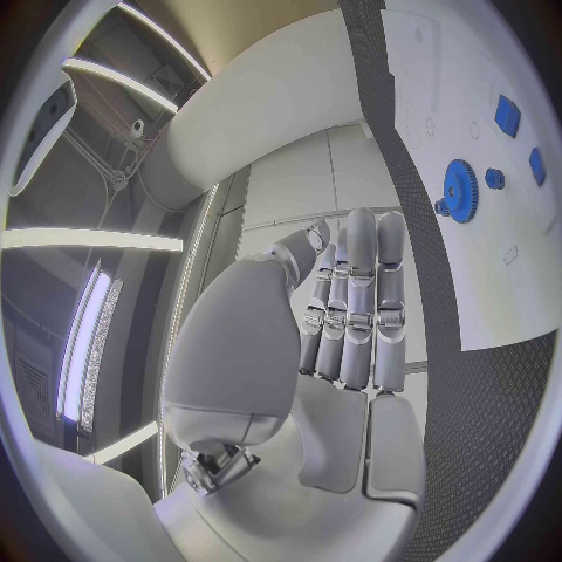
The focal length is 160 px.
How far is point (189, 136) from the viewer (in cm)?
93.4

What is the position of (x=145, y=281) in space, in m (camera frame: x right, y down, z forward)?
(-1.318, -0.007, 1.190)

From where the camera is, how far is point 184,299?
4.189ft

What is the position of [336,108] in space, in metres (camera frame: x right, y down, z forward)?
(0.323, -0.859, 0.731)

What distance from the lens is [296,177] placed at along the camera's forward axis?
49.44 inches

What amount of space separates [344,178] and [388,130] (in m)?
0.875

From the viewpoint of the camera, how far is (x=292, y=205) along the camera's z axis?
3.959 feet

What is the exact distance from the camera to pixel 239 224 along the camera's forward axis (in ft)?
5.019

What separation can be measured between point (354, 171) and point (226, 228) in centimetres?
130.4

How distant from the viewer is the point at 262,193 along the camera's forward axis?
1.389 m

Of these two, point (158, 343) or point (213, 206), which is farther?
point (213, 206)

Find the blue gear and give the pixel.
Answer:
(460,189)

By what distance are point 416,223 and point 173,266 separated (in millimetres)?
1651

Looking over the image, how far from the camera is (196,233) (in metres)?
1.325

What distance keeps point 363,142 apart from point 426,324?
134.1 cm

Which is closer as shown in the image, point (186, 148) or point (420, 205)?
point (420, 205)

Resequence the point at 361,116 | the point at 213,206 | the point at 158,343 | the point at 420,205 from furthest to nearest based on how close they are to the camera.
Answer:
the point at 213,206, the point at 158,343, the point at 361,116, the point at 420,205

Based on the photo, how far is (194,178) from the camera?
48.30 inches
